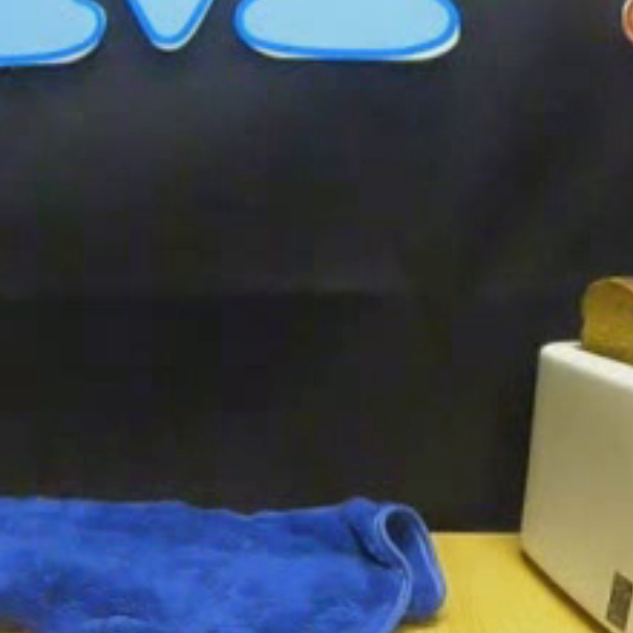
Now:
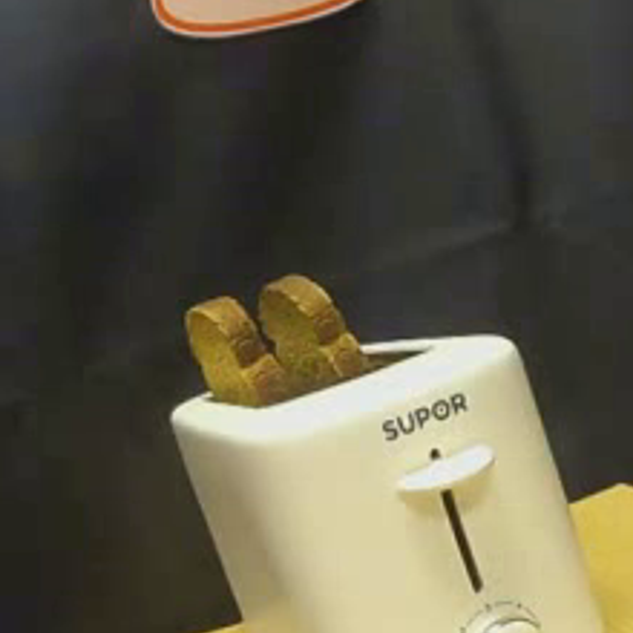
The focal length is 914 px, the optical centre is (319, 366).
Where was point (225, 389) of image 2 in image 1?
[609, 348]
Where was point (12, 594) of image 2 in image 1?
[301, 448]
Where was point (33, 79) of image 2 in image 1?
[506, 38]
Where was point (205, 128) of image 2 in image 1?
[626, 129]
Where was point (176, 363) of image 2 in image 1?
[552, 311]
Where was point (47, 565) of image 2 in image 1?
[359, 435]
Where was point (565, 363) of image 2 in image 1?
out of view
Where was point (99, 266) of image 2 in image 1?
[512, 213]
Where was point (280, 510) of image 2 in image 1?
out of view
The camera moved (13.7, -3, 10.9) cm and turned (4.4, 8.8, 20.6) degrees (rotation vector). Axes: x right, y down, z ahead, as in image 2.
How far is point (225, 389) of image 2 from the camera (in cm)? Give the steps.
In image 1: (609, 348)
Lens distortion: too large to triangulate
Estimated depth ≈ 45.7 cm
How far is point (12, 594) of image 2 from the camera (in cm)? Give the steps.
In image 1: (301, 448)
Lens distortion: too large to triangulate
Estimated depth ≈ 54.8 cm
